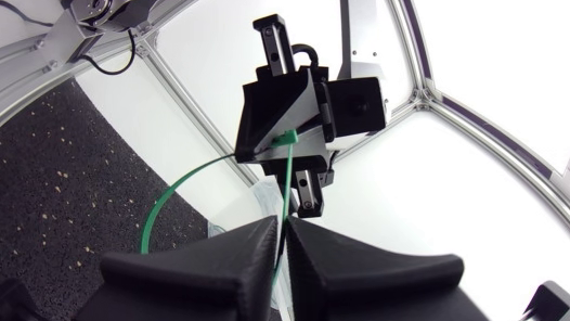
(1) Is it the point at (305,187) or the point at (189,117) that's closer to the camera?
(A) the point at (189,117)
(B) the point at (305,187)
Solution: (B)
(2) In terms of distance to the camera, which is greater: the point at (276,31) or the point at (221,202)?
(A) the point at (276,31)
(B) the point at (221,202)
Solution: (B)
(3) If I'm looking through this camera, how far away is the point at (94,152)?
(A) 5.0 inches
(B) 20.4 inches
(C) 10.1 inches
Solution: (C)
(4) What's the distance from my viewpoint to the point at (241,107)?
(A) 17.6 inches
(B) 10.4 inches
(C) 30.0 inches
(D) 50.9 inches
Solution: (C)
